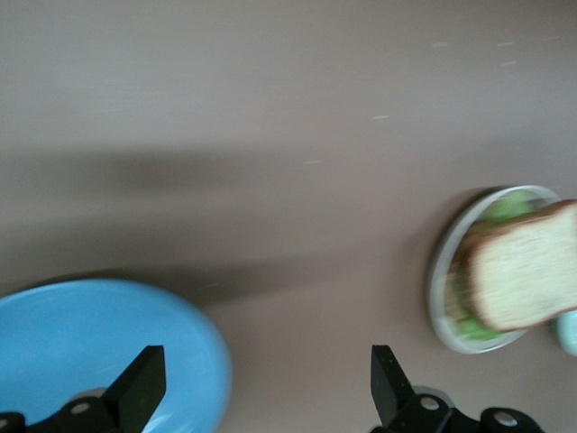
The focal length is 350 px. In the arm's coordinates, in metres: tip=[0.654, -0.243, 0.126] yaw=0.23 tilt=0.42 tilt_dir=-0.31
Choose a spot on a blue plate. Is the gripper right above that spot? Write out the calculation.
Blue plate: at (70, 334)
Going straight down, the gripper lands at: (219, 253)
Error right in the picture ≈ -0.114 m
Error up in the picture ≈ -0.042 m
Picture right, in the arm's axes = (cos(yaw), sin(yaw)) = (cos(0.23), sin(0.23)) = (0.974, 0.228)
Picture up, in the arm's axes = (-sin(yaw), cos(yaw)) = (-0.228, 0.974)
Move = error right × picture right + error up × picture up = -0.114 × (0.974, 0.228) + (-0.042) × (-0.228, 0.974) = (-0.101, -0.067) m
Target = tip + move = (0.654, -0.243) + (-0.101, -0.067) = (0.553, -0.310) m
Distance to move = √((-0.101)² + (-0.067)²) = 0.121 m
Lined up (within 0.02 m)? 0.121 ≥ 0.02, so no
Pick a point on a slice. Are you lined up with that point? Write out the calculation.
Slice: at (521, 262)
Going straight down, the gripper lands at: (219, 253)
Error right in the picture ≈ 0.294 m
Error up in the picture ≈ -0.040 m
Picture right, in the arm's axes = (cos(yaw), sin(yaw)) = (cos(0.23), sin(0.23)) = (0.974, 0.228)
Picture up, in the arm's axes = (-sin(yaw), cos(yaw)) = (-0.228, 0.974)
Move = error right × picture right + error up × picture up = 0.294 × (0.974, 0.228) + (-0.040) × (-0.228, 0.974) = (0.295, 0.028) m
Target = tip + move = (0.654, -0.243) + (0.295, 0.028) = (0.949, -0.215) m
Distance to move = √(0.295² + 0.028²) = 0.296 m
Lined up (within 0.02 m)? 0.296 ≥ 0.02, so no
